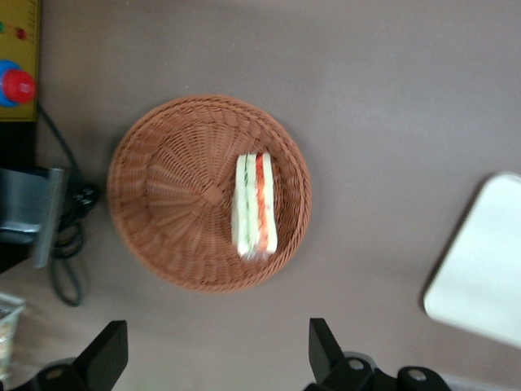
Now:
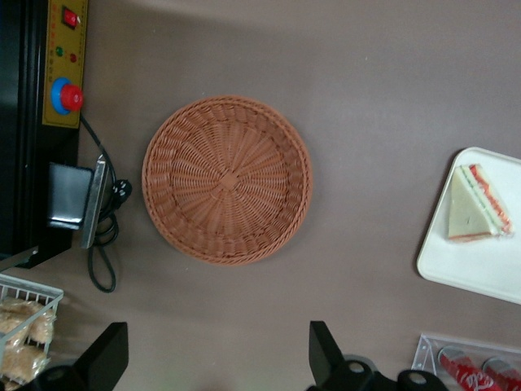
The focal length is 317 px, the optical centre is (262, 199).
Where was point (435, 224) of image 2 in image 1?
[451, 258]
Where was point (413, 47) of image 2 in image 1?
[451, 44]
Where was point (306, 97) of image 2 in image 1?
[312, 99]
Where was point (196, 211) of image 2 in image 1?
[174, 226]
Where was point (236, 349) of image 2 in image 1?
[214, 374]
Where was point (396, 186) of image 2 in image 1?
[410, 211]
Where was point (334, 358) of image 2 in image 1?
on the gripper
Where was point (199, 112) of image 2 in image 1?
[178, 113]
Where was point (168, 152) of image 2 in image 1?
[142, 157]
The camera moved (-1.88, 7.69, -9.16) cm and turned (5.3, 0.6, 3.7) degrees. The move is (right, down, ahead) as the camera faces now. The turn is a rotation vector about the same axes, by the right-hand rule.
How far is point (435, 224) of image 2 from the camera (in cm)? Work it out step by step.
Same point in image 1: (451, 258)
Lens distortion: small
Corrected for the turn = (451, 258) rotated by (-5.3, -0.6, -3.7) degrees = (455, 276)
Parallax in y = 276 - 224 = 52 px
Pixels from centre = 276 - 199 = 77 px
Depth = (focal length * move down - pixels from centre * move ahead) / parallax = (317 * 7.69 - 77 * (-9.16)) / 52 = (2437.73 - (-705.32)) / 52 = 3143.05 / 52 = 60.4 cm
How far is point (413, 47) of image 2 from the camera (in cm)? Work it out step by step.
Same point in image 1: (451, 44)
Lens distortion: small
Corrected for the turn = (451, 44) rotated by (-5.3, -0.6, -3.7) degrees = (430, 69)
Parallax in y = 69 - 47 = 22 px
Pixels from centre = 69 - 199 = -130 px
Depth = (focal length * move down - pixels from centre * move ahead) / parallax = (317 * 7.69 - (-130) * (-9.16)) / 22 = (2437.73 - 1190.8) / 22 = 1246.93 / 22 = 56.7 cm
